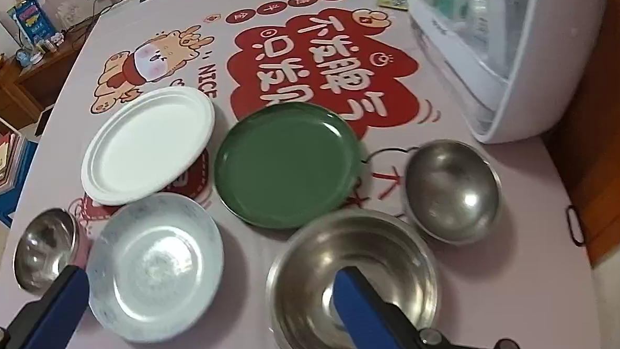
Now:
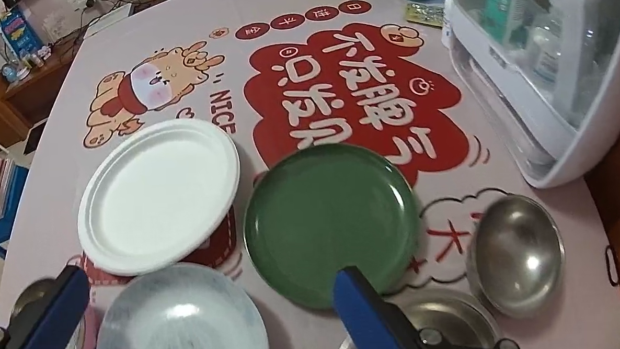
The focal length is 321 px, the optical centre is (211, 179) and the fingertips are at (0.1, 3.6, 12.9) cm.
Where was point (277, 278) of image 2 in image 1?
[238, 206]
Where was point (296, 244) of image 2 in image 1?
[255, 180]
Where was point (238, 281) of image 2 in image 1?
[208, 209]
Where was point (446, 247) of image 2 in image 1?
[389, 188]
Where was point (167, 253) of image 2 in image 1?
[149, 187]
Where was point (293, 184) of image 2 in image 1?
[255, 134]
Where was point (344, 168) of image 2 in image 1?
[297, 121]
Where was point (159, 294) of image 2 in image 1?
[141, 220]
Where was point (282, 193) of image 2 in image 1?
[246, 141]
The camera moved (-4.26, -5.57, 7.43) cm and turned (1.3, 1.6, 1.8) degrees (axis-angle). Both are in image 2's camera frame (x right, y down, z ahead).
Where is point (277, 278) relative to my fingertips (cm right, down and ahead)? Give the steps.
In image 1: (238, 206)
Lens distortion: too large to triangulate
Depth ~ 28.6 cm
Right of the camera ~ 6.2 cm
Down from the camera ~ 9.2 cm
From the fingertips = (right, down, depth) - fingertips = (6.2, 9.2, 28.6) - (0.1, 3.6, 12.9) = (6.1, 5.6, 15.7) cm
Would closing now pinch that exact spot? no
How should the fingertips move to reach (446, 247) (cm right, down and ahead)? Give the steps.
In image 1: (389, 188)
Lens distortion: too large to triangulate
Depth ~ 24.6 cm
Right of the camera ~ 22.9 cm
Down from the camera ~ 6.7 cm
From the fingertips = (right, down, depth) - fingertips = (22.9, 6.7, 24.6) - (0.1, 3.6, 12.9) = (22.8, 3.1, 11.7) cm
Would closing now pinch that exact spot? no
